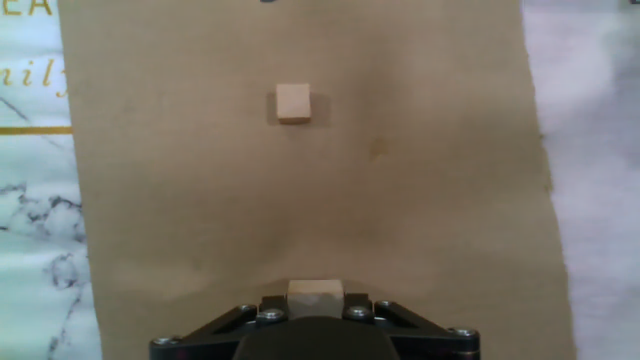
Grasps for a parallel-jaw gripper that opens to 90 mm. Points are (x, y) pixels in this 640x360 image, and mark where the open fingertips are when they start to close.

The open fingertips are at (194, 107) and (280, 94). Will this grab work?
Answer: No

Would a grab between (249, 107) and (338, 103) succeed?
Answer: Yes

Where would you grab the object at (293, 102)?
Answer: [[261, 106], [327, 104]]

